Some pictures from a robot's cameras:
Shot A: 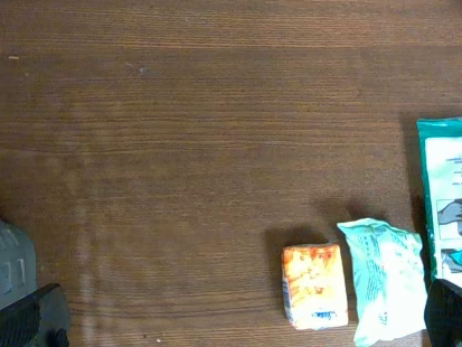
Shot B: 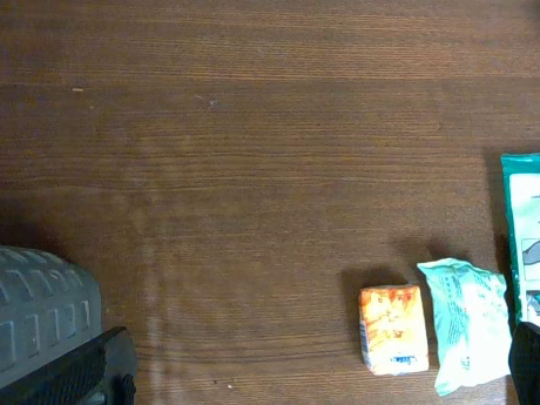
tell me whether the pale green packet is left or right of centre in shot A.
right
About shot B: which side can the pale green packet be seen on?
right
